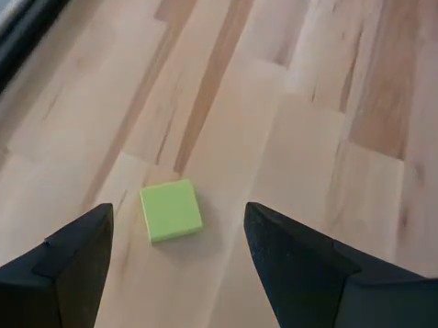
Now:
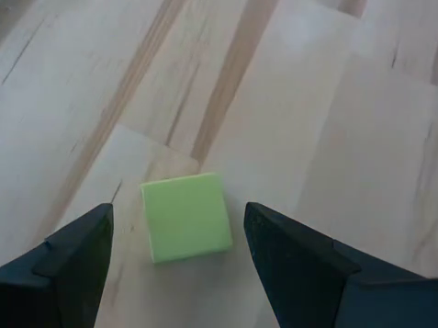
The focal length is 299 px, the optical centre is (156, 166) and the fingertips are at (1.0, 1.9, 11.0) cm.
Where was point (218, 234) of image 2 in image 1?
[192, 219]
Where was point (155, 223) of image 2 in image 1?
[151, 214]
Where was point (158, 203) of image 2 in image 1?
[152, 201]
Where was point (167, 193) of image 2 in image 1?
[158, 194]
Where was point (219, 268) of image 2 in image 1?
[196, 245]
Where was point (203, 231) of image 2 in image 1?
[183, 218]
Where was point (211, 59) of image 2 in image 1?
[185, 101]
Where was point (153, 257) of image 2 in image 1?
[150, 238]
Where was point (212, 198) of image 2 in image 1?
[188, 196]
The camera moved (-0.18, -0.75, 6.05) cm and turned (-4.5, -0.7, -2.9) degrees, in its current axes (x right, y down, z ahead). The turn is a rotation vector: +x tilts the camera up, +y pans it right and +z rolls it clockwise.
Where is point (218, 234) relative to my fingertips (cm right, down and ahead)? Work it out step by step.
Match in image 1: (192, 219)
Lens distortion: small
Corrected for the turn = (192, 219) rotated by (4.5, 0.7, 2.9) degrees = (193, 197)
Disparity in y = 197 − 234 = -37 px
Pixels from centre = 197 − 166 = 31 px
Depth = (focal length × move down − pixels from centre × move ahead) / disparity = (299 × (-0.75) − 31 × 6.05) / (-37) = (-224.25 − 187.55) / (-37) = -411.8 / (-37) = 11.1 cm
Right of the camera = (x − centre x) × depth / focal length = (218 − 156) × 11.1 / 299 = 2.3 cm
Down from the camera = (y − centre y) × depth / focal length = (234 − 166) × 11.1 / 299 = 2.5 cm
From the fingertips = (right, down, depth) − fingertips = (2.3, 2.5, 11.1) − (1.0, 1.9, 11.0) = (1.3, 0.6, 0.1) cm
Between the fingers? yes
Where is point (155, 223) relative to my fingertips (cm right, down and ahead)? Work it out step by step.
Match in image 1: (151, 214)
Lens distortion: small
Corrected for the turn = (151, 214) rotated by (4.5, 0.7, 2.9) degrees = (153, 190)
Disparity in y = 190 − 223 = -33 px
Pixels from centre = 190 − 166 = 24 px
Depth = (focal length × move down − pixels from centre × move ahead) / disparity = (299 × (-0.75) − 24 × 6.05) / (-33) = (-224.25 − 145.2) / (-33) = -369.45 / (-33) = 11.2 cm
Right of the camera = (x − centre x) × depth / focal length = (155 − 156) × 11.2 / 299 = 0.0 cm
Down from the camera = (y − centre y) × depth / focal length = (223 − 166) × 11.2 / 299 = 2.1 cm
From the fingertips = (right, down, depth) − fingertips = (0.0, 2.1, 11.2) − (1.0, 1.9, 11.0) = (-1.0, 0.2, 0.2) cm
Between the fingers? yes
